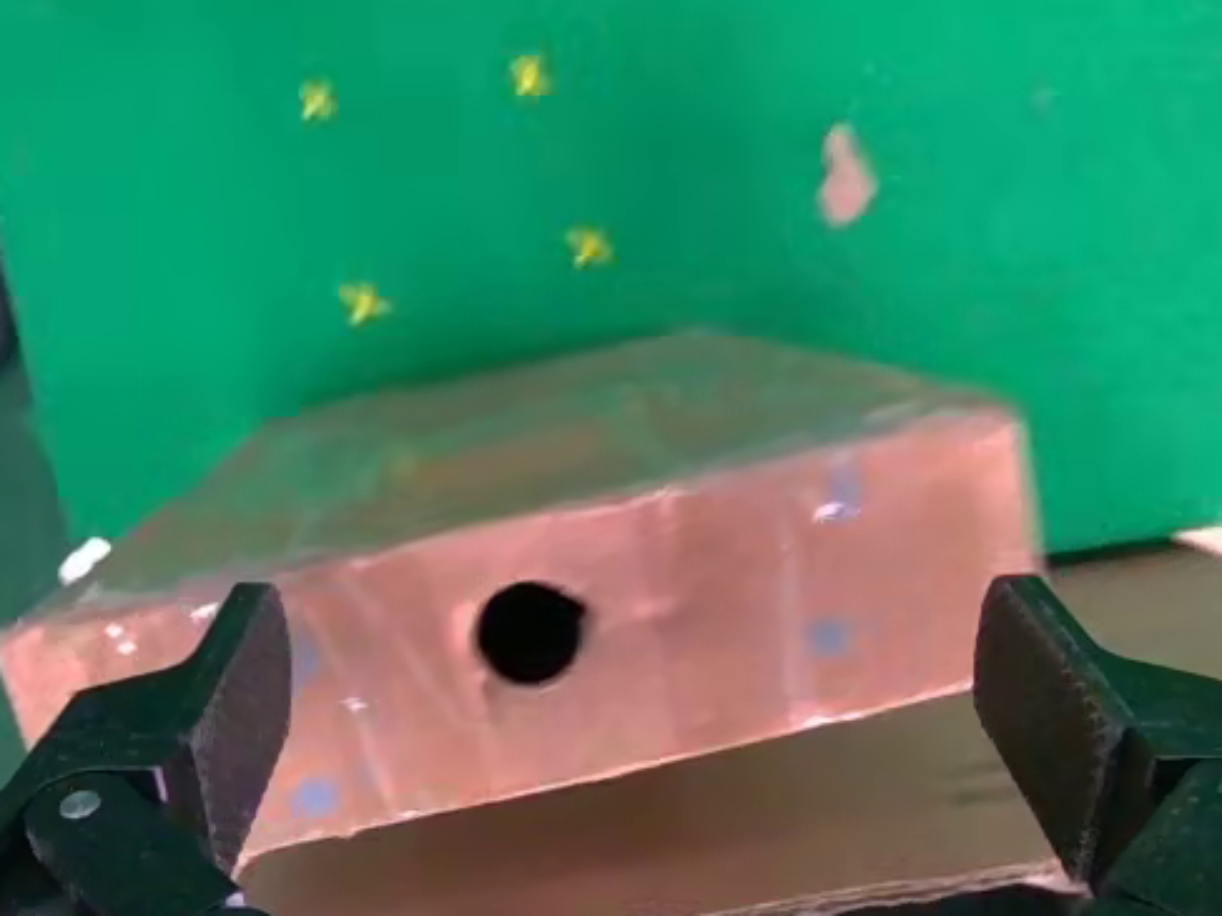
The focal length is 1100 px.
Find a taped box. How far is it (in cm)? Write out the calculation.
Pixel: (628, 555)
Endpoints: (10, 694), (1024, 466)
Apparent size = sqrt((1024 - 10)^2 + (694 - 466)^2) = 1039 px
Real size ≈ 17.3 cm
Depth = focal length * real size / apparent size = 1100 * 17.3 / 1039 = 18.3 cm
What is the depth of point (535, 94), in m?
0.377
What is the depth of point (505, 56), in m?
0.373
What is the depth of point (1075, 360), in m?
0.406
